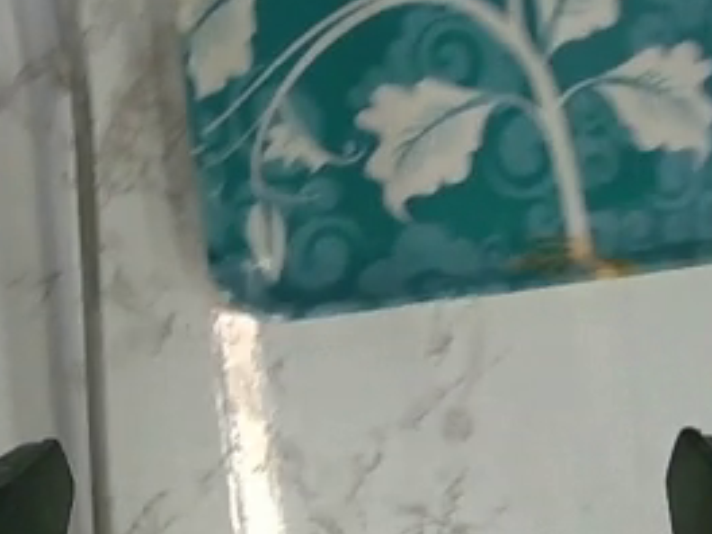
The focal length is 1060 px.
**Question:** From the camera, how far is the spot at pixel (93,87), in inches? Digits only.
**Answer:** 13

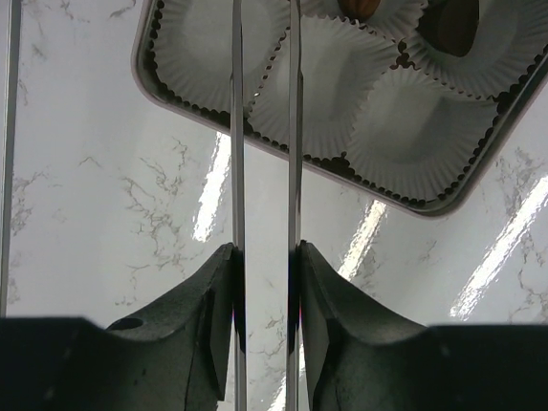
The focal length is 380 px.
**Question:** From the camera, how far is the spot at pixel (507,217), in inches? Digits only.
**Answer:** 10

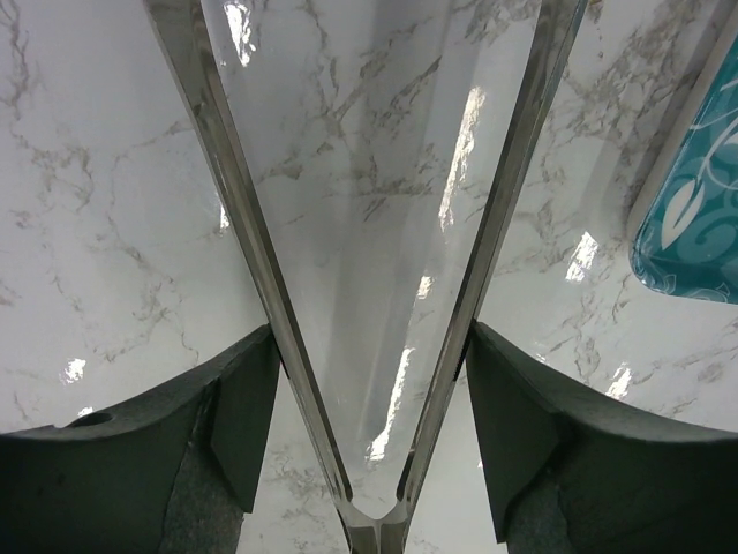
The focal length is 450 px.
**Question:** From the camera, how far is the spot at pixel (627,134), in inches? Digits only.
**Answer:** 6

